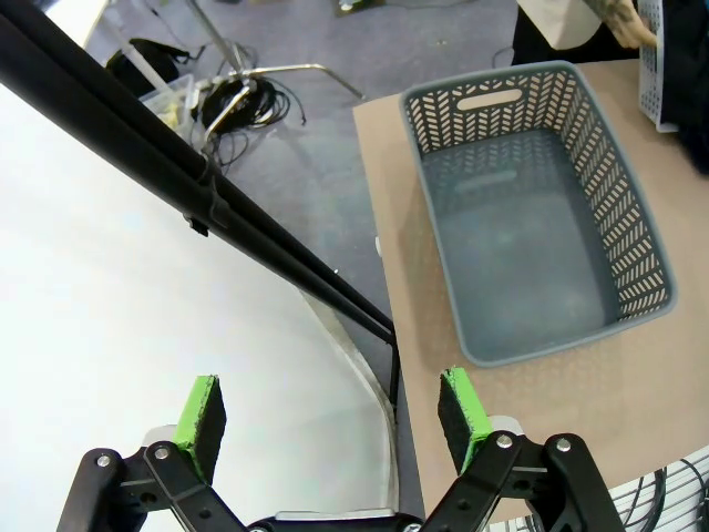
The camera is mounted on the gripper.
Prompt: From the camera, how far is the spot at pixel (531, 159)? I need it in m. Number only.
Response: 0.486

Prompt: How far is the spot at pixel (288, 19) from me, looking through this camera? I need it in m. Number only.
Response: 1.979

Prompt: Estimate how far from the lens the spot at pixel (528, 172) is. I need it in m. Number only.
Response: 0.482

Prompt: Along the viewing direction, how far away is the spot at pixel (667, 490)? I need it in m. Number only.
Response: 0.430

Prompt: What's the camera depth reading for the spot at pixel (295, 272)? I need it in m. Number only.
Response: 0.472

Prompt: Please give distance of the spot at pixel (54, 220) from the spot at pixel (528, 172). I need it in m. Number only.
Response: 0.646

Prompt: Could you estimate how far the spot at pixel (310, 327) is from the camera? I need it in m. Number only.
Response: 1.265

Prompt: how far away is the spot at pixel (54, 220) from the camera in this shot
I need it in m. Number only.
Response: 0.444

